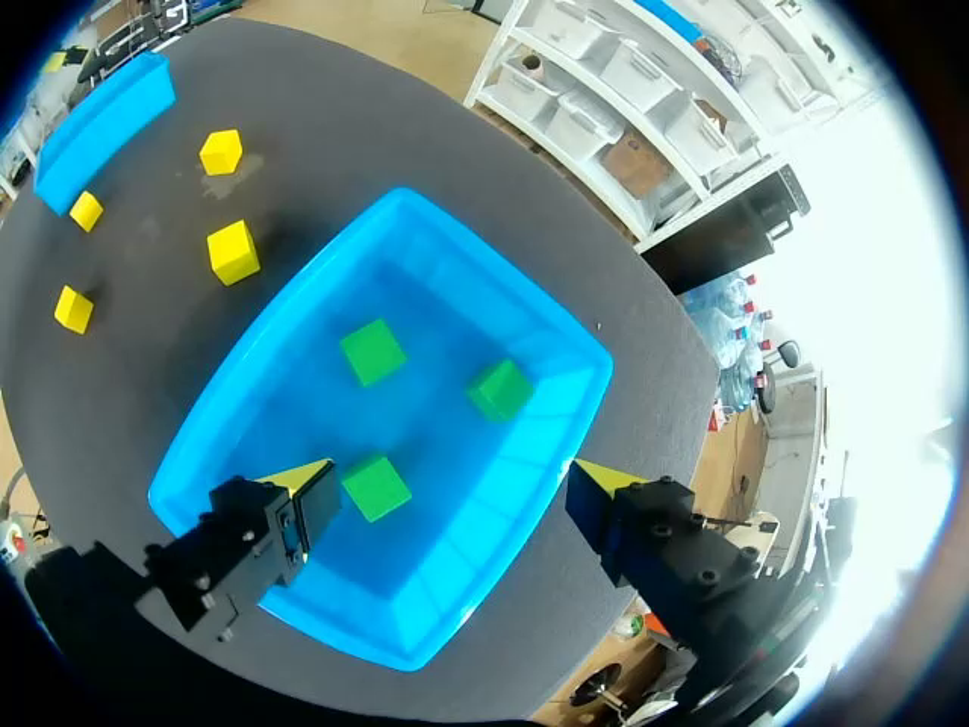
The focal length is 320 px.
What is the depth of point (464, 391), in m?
0.215
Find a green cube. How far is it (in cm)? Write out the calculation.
Location: (371, 349)
Endpoints: (359, 328), (385, 374)
Size in the image = √((385 − 359)² + (374 − 328)²) = 53 px
Real size ≈ 3.0 cm
Distance from the camera = focal length × real size ÷ size in the image = 320 × 3.0 ÷ 53 = 18.1 cm
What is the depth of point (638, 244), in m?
1.319
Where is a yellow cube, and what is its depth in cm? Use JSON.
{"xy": [233, 258], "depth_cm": 16.2}
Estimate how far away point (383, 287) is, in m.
0.212
